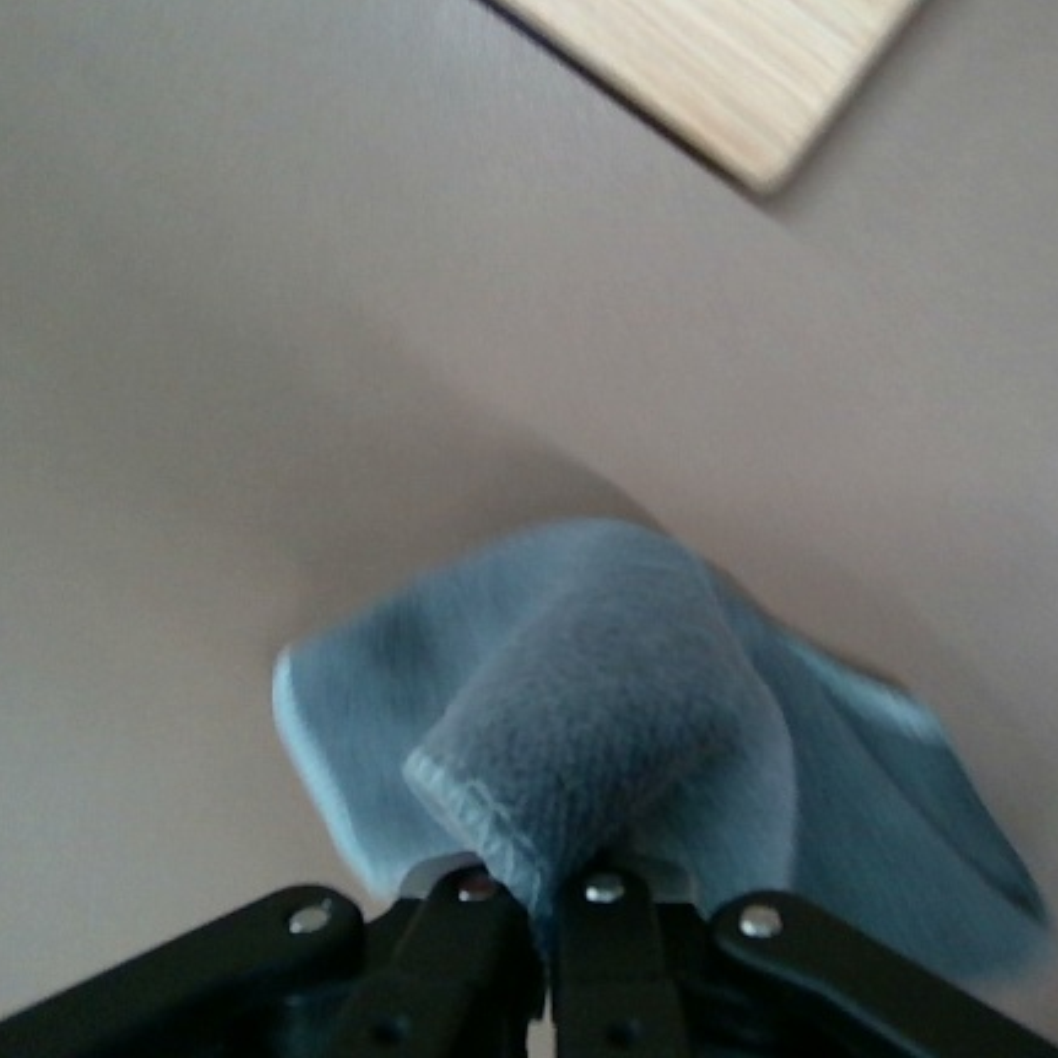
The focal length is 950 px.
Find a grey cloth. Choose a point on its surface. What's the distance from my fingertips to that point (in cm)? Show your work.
Where the fingertips would meet: at (569, 818), depth ≈ 16.4 cm
Grey cloth: at (568, 695), depth ≈ 13.4 cm
Ahead = object depth - fingertip depth = 13.4 - 16.4 = -3.0 cm
Right of the fingertips ≈ 0.2 cm
Down from the fingertips ≈ -2.8 cm
Straight-line distance = √(ahead² + right² + down²) = √((-3.0)² + 0.2² + (-2.8)²) = 4.1 cm
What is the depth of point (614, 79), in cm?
18.9
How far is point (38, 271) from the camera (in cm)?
22.3
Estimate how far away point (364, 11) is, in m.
0.202
